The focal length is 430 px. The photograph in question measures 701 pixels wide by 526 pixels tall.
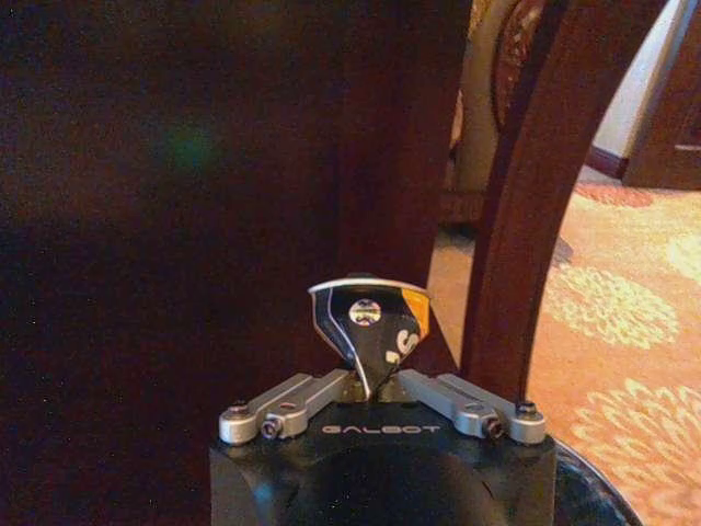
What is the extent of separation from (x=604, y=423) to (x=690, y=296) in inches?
23.28

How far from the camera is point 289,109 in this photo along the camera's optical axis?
0.647m

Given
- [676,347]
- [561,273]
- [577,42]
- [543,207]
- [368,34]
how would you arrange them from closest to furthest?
[577,42]
[543,207]
[368,34]
[676,347]
[561,273]

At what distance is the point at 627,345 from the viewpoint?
3.015 ft

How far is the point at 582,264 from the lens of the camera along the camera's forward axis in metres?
1.217

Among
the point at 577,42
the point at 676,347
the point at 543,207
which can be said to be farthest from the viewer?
the point at 676,347

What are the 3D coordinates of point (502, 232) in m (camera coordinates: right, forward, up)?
(0.148, 0.403, 0.031)

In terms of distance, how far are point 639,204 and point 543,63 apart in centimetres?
161.4

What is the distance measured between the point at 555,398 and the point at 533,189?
559 mm

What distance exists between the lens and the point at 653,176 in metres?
1.671

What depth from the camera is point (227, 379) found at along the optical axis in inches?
27.56

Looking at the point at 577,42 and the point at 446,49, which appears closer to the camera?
the point at 577,42

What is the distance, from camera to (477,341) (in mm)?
453

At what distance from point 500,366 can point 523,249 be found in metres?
0.137

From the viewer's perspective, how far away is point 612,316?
3.321ft

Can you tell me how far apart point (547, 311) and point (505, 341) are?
655 mm

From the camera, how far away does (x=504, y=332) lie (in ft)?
1.469

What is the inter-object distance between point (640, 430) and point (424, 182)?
1.861 feet

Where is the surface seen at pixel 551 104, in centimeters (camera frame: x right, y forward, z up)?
(16.1, 33.2, 12.6)

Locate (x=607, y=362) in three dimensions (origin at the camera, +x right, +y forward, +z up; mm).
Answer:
(541, 876, -199)

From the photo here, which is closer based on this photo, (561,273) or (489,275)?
(489,275)

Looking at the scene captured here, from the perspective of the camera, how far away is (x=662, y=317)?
1012 mm

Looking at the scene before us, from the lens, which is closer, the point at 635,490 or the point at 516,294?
the point at 516,294
